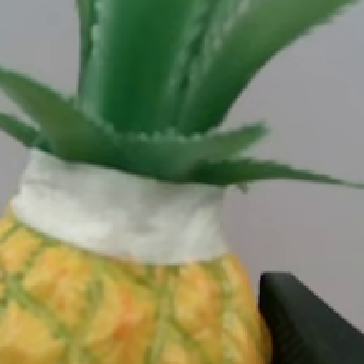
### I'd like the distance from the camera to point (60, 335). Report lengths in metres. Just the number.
0.089

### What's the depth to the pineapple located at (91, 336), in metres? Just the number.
0.089

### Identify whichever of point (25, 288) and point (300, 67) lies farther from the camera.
point (300, 67)

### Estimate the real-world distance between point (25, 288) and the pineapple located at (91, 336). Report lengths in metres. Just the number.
0.012

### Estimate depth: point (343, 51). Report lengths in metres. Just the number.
0.309

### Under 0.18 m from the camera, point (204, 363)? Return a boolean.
True

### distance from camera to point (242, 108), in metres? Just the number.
0.337

